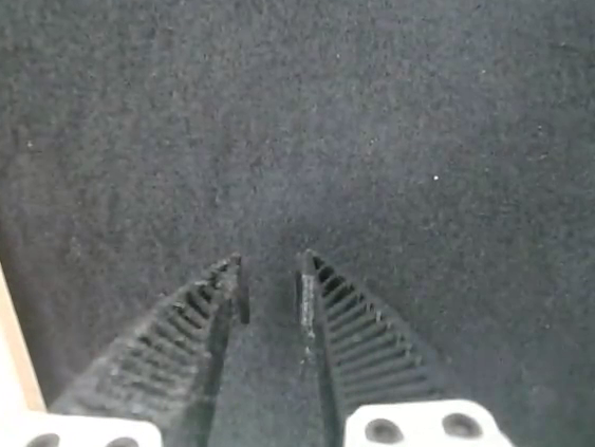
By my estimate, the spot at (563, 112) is 14.0 centimeters from the camera.
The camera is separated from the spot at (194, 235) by 14.1 centimeters.
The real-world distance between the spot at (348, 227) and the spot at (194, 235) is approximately 4.5 centimeters.
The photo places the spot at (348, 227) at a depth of 14.1 centimeters.
